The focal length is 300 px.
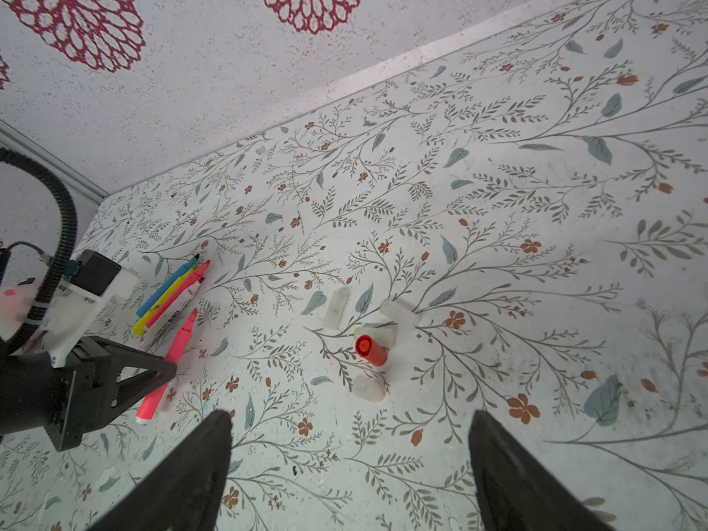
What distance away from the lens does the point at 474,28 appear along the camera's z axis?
1.448 feet

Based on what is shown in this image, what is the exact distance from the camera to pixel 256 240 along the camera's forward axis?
422 millimetres

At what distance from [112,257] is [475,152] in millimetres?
668

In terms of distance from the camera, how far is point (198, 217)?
514 millimetres

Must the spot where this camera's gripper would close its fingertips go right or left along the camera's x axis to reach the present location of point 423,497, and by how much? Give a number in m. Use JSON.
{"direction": "right", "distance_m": 0.052}

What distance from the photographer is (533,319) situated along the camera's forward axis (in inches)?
9.37

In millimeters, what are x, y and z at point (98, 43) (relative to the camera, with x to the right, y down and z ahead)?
(-433, -352, 487)

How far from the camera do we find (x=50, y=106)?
58.4 cm

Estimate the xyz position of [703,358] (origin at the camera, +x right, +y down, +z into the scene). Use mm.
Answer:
(220, 55, 191)

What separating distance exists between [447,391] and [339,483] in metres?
0.111

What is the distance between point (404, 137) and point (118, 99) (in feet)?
1.885

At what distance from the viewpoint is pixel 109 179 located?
0.741m

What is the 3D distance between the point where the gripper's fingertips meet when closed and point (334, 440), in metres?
0.188

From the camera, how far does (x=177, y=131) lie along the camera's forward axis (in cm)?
62.2

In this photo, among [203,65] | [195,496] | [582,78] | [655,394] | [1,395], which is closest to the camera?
[195,496]

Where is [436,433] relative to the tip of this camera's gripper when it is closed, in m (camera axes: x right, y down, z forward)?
(0.065, 0.072, 0.135)

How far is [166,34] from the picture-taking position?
473 millimetres

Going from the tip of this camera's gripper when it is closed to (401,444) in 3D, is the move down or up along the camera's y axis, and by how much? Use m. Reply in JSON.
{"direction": "down", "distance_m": 0.084}

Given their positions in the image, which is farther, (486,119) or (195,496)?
(486,119)

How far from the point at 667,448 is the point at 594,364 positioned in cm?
5.1

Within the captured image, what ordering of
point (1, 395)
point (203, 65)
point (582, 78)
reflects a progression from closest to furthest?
1. point (1, 395)
2. point (582, 78)
3. point (203, 65)

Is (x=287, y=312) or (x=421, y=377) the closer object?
(x=421, y=377)

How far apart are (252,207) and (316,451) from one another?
33.4 cm

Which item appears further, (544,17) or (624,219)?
(544,17)

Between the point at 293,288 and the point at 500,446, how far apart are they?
0.297 metres

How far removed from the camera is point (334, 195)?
397 millimetres

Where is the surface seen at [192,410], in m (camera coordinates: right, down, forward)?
(-0.181, 0.151, 0.332)
